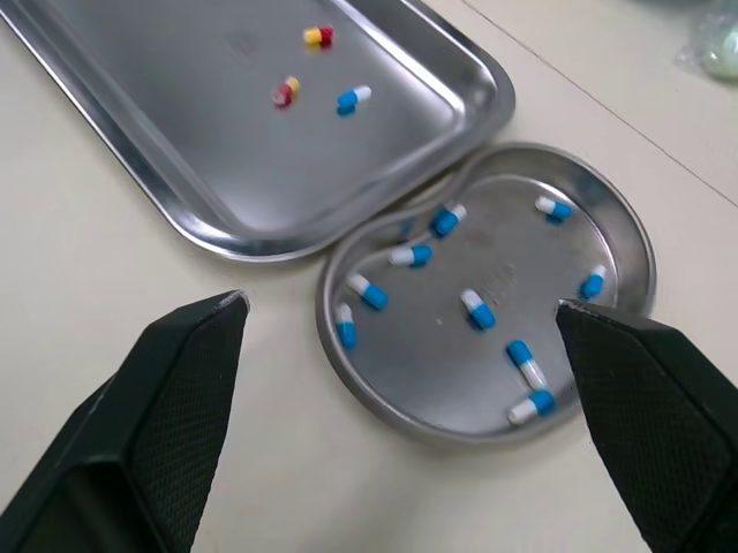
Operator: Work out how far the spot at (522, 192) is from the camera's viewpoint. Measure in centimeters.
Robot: 25.3 cm
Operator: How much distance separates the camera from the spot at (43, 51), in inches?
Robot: 9.1 in
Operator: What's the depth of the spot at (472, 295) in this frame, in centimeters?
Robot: 21.6 cm
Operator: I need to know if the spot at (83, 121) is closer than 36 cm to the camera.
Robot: Yep
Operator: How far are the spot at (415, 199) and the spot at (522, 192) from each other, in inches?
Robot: 2.7 in
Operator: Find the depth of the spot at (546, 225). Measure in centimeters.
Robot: 24.9 cm
